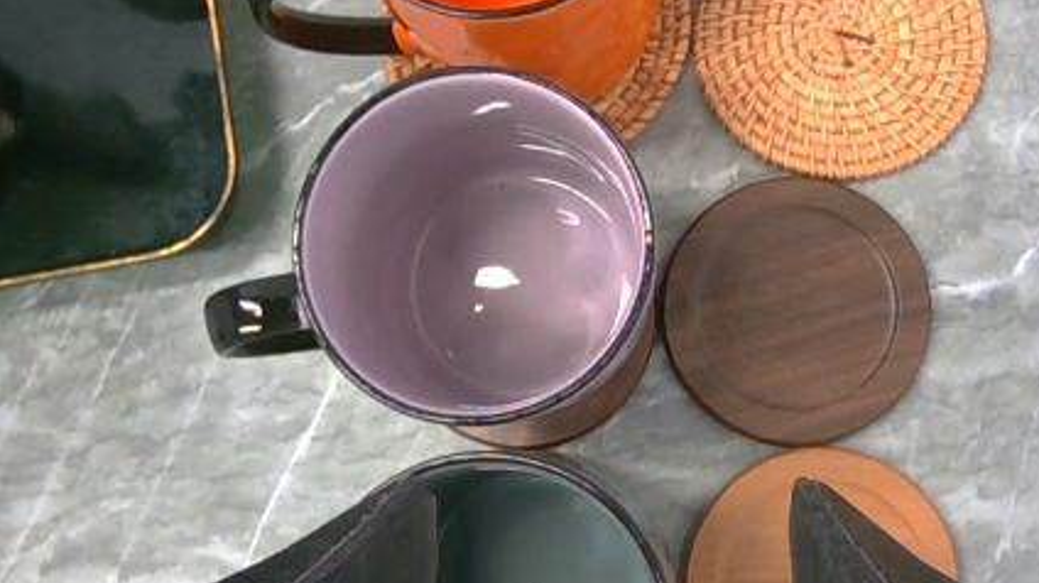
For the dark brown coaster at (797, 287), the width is 8.8 cm.
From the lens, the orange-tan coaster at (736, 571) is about 31.6 cm away.
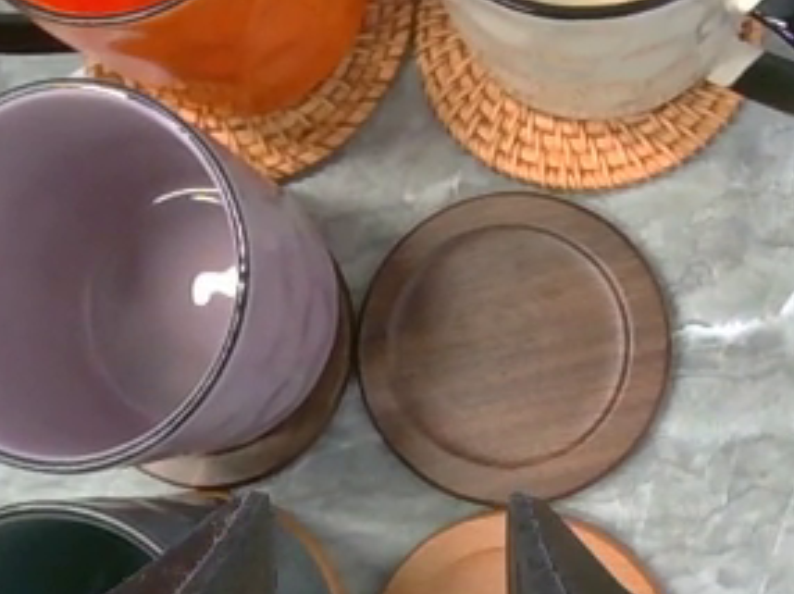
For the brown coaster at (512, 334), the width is 8.8 cm.
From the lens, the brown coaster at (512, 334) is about 31.1 cm away.
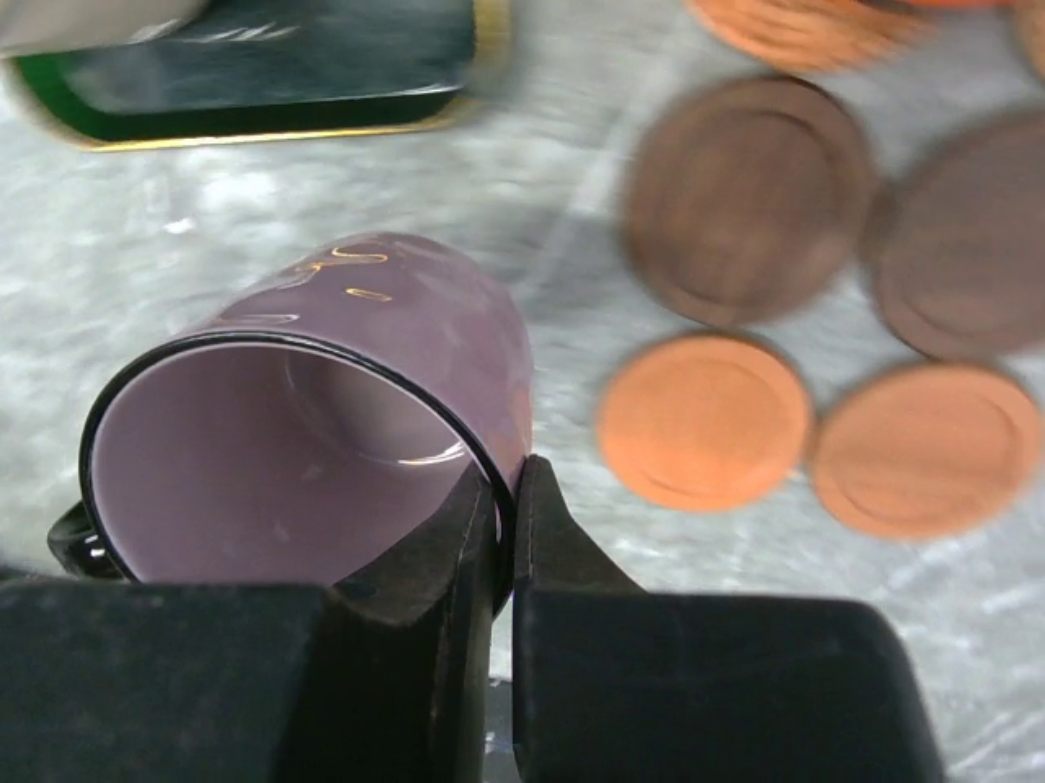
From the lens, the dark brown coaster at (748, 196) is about 22.5 cm away.
